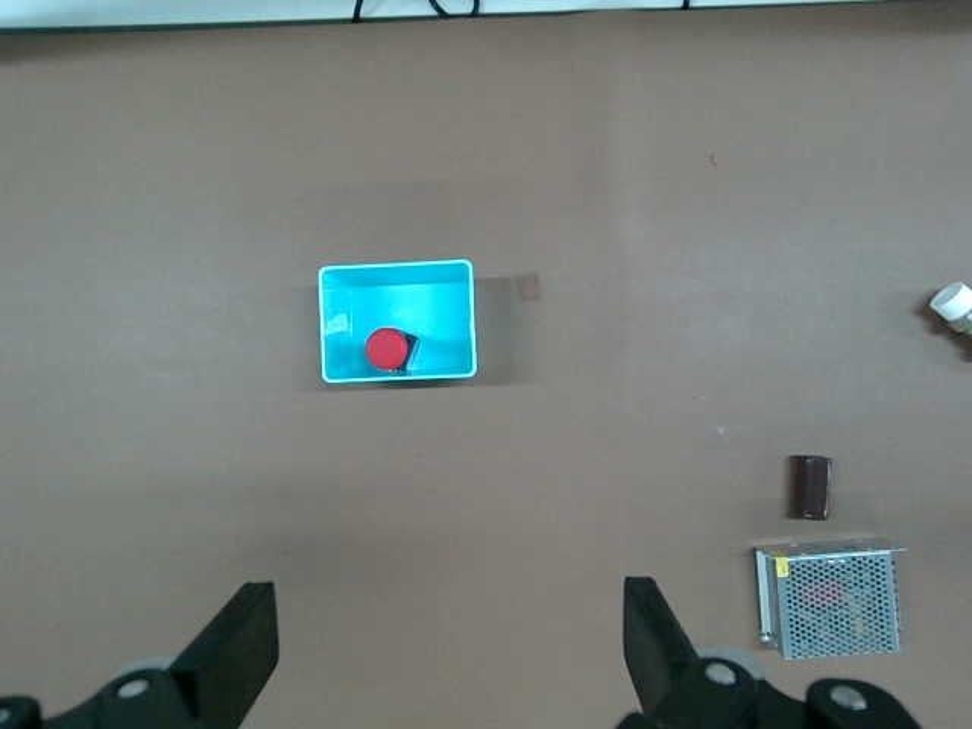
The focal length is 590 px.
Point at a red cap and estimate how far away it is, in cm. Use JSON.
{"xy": [386, 350], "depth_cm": 53.0}
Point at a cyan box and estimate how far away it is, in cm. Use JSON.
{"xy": [413, 296], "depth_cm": 61.2}
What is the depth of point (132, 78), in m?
0.623
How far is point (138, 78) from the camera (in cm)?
62.3
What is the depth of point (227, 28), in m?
0.618
